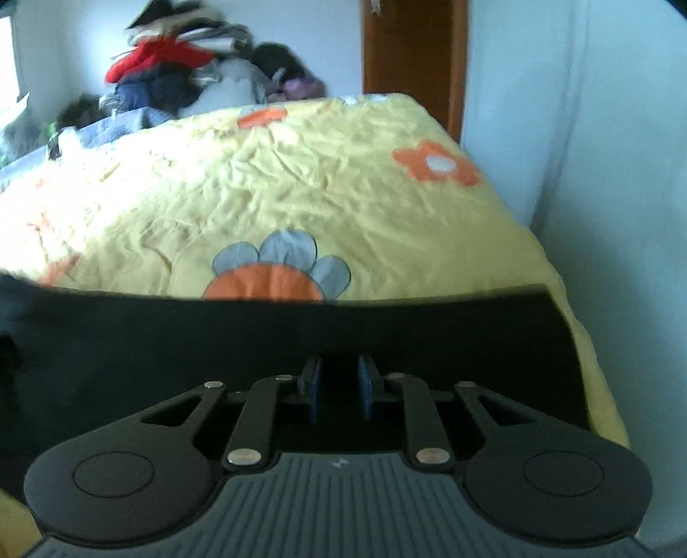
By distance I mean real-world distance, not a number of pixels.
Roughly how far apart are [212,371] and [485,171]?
3.797 feet

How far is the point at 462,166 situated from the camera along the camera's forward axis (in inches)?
12.66

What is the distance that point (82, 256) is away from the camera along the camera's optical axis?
258 millimetres

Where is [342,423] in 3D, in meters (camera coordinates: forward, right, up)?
(0.132, 0.000, -0.059)

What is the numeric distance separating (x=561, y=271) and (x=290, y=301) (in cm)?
65.9

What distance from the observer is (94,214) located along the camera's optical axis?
0.321 m

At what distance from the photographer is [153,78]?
127.5cm

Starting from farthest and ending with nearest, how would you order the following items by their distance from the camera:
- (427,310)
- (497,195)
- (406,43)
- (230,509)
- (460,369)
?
(406,43) > (497,195) > (427,310) > (460,369) > (230,509)

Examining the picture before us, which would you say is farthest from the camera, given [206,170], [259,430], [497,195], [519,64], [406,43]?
[406,43]

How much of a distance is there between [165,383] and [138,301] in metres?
0.081

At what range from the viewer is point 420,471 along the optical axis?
0.175 feet

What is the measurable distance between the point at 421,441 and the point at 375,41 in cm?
240.7

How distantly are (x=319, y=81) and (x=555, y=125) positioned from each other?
75.35 inches

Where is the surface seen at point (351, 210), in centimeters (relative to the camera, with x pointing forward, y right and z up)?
(26.6, 0.8, 6.5)

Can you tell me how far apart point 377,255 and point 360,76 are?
7.586 ft

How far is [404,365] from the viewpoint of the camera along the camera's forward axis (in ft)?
0.505

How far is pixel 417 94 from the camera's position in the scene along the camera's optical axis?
198.6 centimetres

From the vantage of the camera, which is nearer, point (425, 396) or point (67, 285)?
point (425, 396)

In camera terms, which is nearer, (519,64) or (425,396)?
(425,396)

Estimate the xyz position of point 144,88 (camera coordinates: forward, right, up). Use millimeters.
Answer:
(1277, -1099, 1107)

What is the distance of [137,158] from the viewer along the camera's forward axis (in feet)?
1.455

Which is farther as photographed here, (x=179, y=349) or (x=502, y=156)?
(x=502, y=156)

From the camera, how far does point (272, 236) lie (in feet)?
0.813
